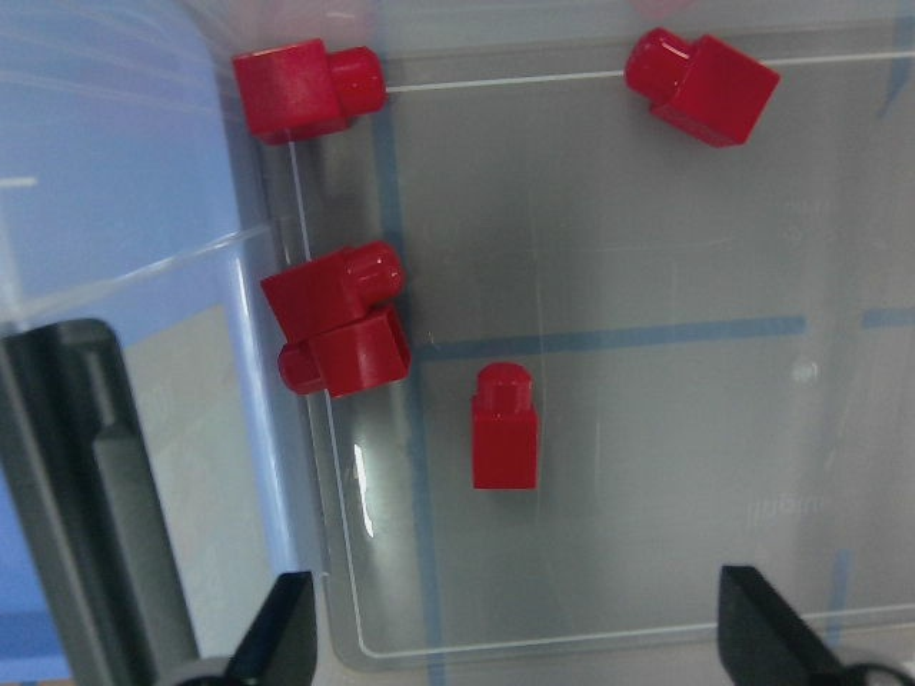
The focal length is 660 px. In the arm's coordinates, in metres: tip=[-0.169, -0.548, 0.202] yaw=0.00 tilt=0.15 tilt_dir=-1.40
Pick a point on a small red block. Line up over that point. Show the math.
Small red block: at (503, 410)
Where the gripper would land: (476, 369)
Offset right in the picture ~ 0.013 m
Offset up in the picture ~ -0.018 m
Picture right, in the arm's axes = (cos(yaw), sin(yaw)) = (cos(0.00), sin(0.00)) = (1.000, 0.000)
Picture up, in the arm's axes = (-sin(yaw), cos(yaw)) = (0.000, 1.000)
Move = offset right * picture right + offset up * picture up = 0.013 * (1.000, 0.000) + (-0.018) * (0.000, 1.000) = (0.013, -0.018) m
New position = tip + move = (-0.169, -0.548) + (0.013, -0.018) = (-0.156, -0.566) m
Distance to move = sqrt(0.013**2 + (-0.018)**2) = 0.022 m
Lined up to begin with (within 0.02 m)? 0.022 >= 0.02, so no
